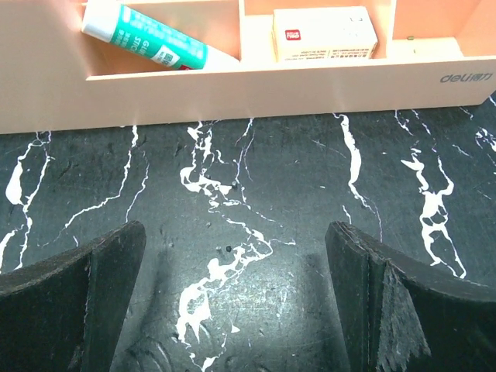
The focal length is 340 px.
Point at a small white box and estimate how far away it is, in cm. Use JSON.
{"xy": [322, 32], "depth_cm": 18.9}
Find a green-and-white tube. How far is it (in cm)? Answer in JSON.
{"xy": [156, 46], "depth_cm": 16.7}
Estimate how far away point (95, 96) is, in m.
0.183
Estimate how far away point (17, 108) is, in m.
0.185
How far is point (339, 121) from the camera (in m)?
0.215
